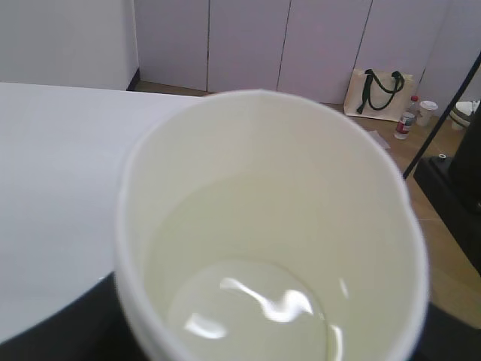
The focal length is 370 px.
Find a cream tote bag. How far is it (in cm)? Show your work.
Position in the image: (379, 95)
Opposite edges: (348, 90), (409, 98)
Span in the image = sqrt((409 - 348)^2 + (98 - 90)^2) = 62 px
Physical span: about 35.8 cm
Distance from the camera = focal length * physical span / span in the image = 370 * 35.8 / 62 = 213.6 cm
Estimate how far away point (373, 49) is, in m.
2.018
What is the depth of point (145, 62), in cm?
202.0
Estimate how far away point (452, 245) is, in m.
1.367
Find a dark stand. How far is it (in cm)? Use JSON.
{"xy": [454, 180], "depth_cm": 30.8}
